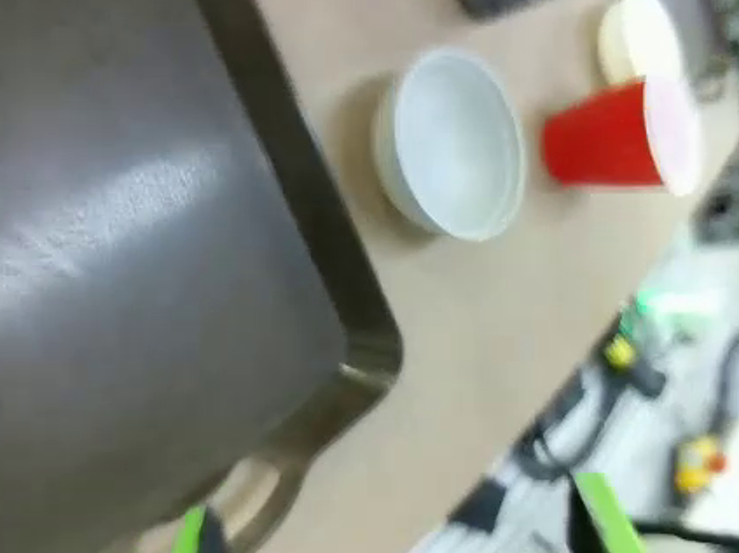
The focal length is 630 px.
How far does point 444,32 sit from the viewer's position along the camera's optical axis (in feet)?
1.404

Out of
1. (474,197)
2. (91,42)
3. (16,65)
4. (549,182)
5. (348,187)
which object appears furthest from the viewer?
(549,182)

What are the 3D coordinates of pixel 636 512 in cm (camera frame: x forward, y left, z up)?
(89.4, -42.0, -37.3)

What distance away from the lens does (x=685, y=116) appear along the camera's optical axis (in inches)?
17.68

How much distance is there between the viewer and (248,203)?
32.3 cm

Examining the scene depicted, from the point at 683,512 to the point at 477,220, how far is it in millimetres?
863

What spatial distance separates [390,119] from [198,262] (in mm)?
128

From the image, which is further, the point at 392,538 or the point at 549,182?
the point at 549,182

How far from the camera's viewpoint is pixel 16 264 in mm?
245

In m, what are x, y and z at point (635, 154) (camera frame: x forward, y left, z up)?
(0.423, -0.191, 0.087)

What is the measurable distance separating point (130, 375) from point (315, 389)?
0.107 meters

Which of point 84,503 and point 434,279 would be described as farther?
point 434,279

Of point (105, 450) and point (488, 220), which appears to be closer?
point (105, 450)

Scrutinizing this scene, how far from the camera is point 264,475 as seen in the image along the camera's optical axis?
31.1 centimetres

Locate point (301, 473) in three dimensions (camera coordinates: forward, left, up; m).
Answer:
(0.310, 0.034, -0.100)

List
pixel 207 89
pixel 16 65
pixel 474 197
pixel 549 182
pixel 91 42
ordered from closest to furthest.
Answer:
1. pixel 16 65
2. pixel 91 42
3. pixel 207 89
4. pixel 474 197
5. pixel 549 182

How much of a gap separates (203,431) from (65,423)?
7.1cm

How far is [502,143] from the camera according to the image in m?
0.407

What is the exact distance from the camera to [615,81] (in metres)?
0.549

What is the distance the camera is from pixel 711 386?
1.053 m

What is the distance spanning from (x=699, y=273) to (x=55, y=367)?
2.893 feet

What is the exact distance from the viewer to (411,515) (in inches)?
15.62

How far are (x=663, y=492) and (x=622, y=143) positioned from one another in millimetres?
755
